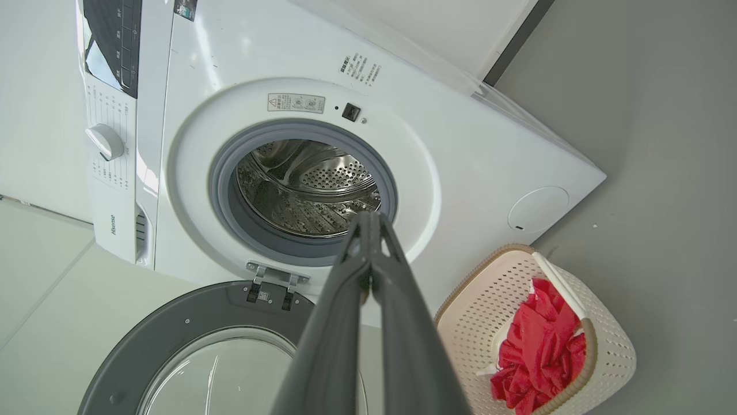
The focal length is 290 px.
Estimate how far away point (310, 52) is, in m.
0.359
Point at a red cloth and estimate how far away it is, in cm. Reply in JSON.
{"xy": [541, 350], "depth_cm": 43.5}
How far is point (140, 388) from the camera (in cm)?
46.5
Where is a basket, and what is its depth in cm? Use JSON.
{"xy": [479, 307], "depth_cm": 59.9}
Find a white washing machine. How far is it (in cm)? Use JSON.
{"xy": [272, 128], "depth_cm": 44.1}
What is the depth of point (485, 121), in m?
0.425
